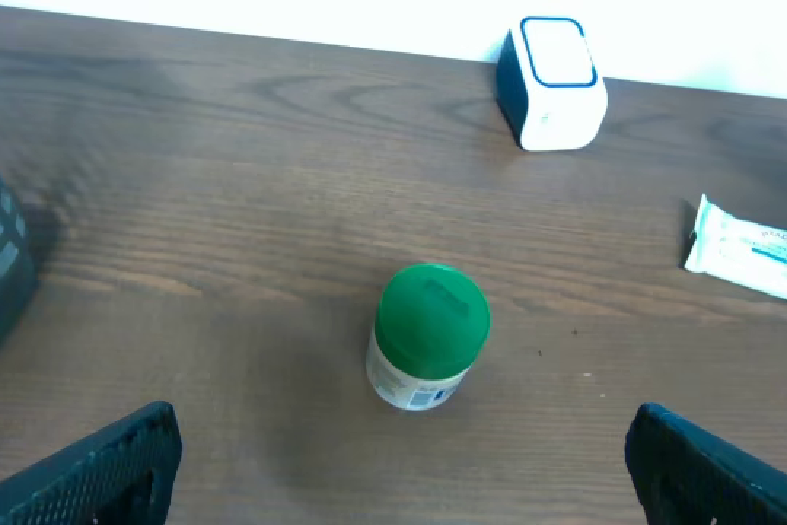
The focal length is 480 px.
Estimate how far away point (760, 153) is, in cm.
55.7
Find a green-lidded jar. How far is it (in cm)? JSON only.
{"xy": [430, 330], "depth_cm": 26.6}
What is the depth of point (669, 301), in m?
0.410
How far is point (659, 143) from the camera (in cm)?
54.0
